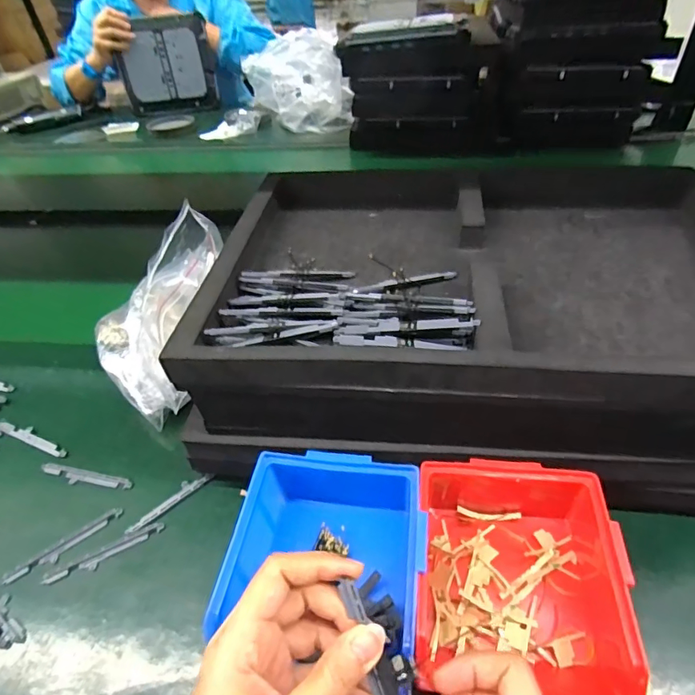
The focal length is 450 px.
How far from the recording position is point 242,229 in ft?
1.352

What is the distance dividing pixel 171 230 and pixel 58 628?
12.55 inches

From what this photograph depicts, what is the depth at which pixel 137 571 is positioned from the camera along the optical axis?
1.168 feet

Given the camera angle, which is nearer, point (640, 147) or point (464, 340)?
point (464, 340)

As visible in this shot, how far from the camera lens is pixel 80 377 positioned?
50.1 centimetres

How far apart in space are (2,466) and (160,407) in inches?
6.28

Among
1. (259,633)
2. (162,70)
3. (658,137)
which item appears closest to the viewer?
(259,633)

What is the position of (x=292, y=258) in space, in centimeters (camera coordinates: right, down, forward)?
(-5.0, -8.2, 41.7)

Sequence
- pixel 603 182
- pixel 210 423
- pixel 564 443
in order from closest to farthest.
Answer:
1. pixel 564 443
2. pixel 210 423
3. pixel 603 182

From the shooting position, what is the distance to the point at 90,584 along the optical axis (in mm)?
350

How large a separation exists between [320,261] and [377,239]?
2.38 inches

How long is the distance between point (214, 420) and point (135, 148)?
1.098 metres

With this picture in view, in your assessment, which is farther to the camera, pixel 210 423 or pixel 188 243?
pixel 188 243

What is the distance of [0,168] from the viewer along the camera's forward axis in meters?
1.172

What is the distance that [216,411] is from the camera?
0.333 metres

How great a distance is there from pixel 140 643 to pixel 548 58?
100.9cm

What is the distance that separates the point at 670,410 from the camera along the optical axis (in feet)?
0.935

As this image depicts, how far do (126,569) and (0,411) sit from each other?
0.252 meters

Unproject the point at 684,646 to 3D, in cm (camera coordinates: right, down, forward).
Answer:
(21.9, 19.4, 29.4)

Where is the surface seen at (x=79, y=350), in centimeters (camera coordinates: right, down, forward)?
(-31.1, 0.3, 52.7)

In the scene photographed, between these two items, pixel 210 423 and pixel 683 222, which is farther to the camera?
pixel 683 222

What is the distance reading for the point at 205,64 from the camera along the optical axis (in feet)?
3.906

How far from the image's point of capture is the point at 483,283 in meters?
0.330
